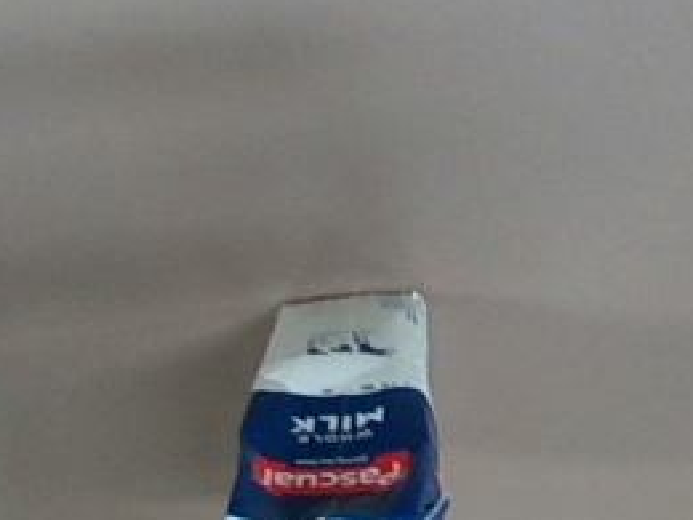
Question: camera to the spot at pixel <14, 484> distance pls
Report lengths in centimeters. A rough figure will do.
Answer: Maybe 55 cm.

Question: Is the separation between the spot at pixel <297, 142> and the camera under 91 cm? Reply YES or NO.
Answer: YES.

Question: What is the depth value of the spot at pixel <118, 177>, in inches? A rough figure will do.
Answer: Looks like 20 in.

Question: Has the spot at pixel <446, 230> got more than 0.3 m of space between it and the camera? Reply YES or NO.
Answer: YES.

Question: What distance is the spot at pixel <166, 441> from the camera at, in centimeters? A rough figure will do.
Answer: It's roughly 55 cm from the lens.

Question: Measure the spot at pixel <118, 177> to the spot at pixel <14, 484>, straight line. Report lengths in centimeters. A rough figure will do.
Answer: Roughly 18 cm.

